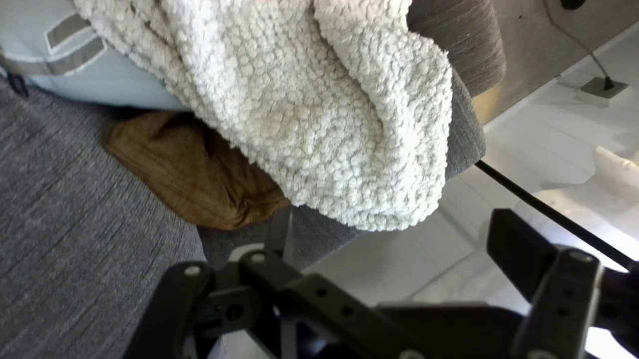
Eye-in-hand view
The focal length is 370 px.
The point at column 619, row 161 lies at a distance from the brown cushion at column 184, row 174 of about 84.4 centimeters.
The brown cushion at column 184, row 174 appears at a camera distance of 44.8 centimeters.
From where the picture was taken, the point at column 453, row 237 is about 91.5 centimeters away.
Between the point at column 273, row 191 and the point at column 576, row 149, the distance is 100.1 centimeters.
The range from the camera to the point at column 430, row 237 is 94.4 centimeters.
